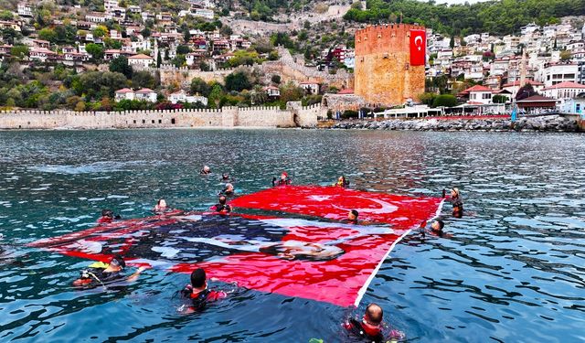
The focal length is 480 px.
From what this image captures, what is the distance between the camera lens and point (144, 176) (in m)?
22.9

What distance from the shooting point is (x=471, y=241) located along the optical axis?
11.1 m

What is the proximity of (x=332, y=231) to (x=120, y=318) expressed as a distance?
592 cm

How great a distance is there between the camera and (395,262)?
31.6ft

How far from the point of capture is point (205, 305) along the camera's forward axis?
7566 millimetres

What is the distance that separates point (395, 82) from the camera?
255ft

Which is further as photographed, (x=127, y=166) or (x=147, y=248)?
(x=127, y=166)

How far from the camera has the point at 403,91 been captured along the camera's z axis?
78.0m

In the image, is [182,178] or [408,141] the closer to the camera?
[182,178]

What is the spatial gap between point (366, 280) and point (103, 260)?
5224mm

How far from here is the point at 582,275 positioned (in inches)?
346

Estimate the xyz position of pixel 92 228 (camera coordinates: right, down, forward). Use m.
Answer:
(-5.24, 1.49, 12.54)

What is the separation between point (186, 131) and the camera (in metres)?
73.5

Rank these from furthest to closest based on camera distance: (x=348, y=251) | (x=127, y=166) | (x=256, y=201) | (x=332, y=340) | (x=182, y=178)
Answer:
1. (x=127, y=166)
2. (x=182, y=178)
3. (x=256, y=201)
4. (x=348, y=251)
5. (x=332, y=340)

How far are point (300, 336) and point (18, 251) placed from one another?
7191mm

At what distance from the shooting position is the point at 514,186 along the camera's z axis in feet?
61.0

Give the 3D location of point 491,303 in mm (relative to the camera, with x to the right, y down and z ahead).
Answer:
(3217, 2130, 7730)

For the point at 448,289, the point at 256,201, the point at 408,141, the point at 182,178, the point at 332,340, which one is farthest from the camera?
the point at 408,141

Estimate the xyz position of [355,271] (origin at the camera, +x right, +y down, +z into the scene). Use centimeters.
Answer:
(116, 184, 883)

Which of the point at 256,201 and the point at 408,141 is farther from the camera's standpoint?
the point at 408,141

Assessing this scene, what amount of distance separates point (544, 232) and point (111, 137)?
2088 inches

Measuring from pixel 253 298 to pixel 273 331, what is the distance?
1161 mm

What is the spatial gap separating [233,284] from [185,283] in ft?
2.93
